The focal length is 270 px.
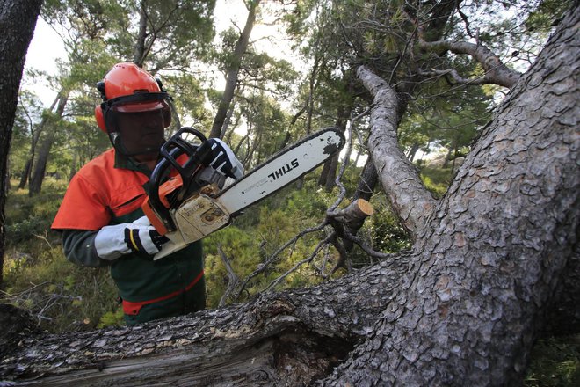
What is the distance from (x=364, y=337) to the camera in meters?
0.92

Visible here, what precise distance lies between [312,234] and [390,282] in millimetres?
3062

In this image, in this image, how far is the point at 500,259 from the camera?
66 centimetres

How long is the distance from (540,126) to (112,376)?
161 cm

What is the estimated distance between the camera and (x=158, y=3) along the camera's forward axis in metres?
5.66

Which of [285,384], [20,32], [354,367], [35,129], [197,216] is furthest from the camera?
[35,129]

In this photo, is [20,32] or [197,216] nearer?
[197,216]

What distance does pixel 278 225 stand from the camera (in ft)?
11.9

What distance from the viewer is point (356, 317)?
104cm

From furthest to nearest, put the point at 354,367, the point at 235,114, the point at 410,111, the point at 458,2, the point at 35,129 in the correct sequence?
the point at 235,114
the point at 35,129
the point at 410,111
the point at 458,2
the point at 354,367

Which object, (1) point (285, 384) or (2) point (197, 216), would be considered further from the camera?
(2) point (197, 216)

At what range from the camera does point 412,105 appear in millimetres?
3824

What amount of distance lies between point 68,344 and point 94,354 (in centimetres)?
15

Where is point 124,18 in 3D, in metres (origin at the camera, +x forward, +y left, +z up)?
(6.45, 3.91, 4.12)

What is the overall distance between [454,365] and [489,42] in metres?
3.30

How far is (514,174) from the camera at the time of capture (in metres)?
0.68

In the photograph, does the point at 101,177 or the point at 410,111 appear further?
the point at 410,111

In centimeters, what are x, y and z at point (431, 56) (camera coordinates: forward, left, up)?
(303, -158, 152)

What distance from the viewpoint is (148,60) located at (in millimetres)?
7926

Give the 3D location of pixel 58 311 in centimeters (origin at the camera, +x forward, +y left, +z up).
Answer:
(342, 290, -148)

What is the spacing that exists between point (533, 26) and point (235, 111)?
633 inches

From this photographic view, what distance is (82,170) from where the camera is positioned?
1.50 metres

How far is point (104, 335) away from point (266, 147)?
15.4 metres
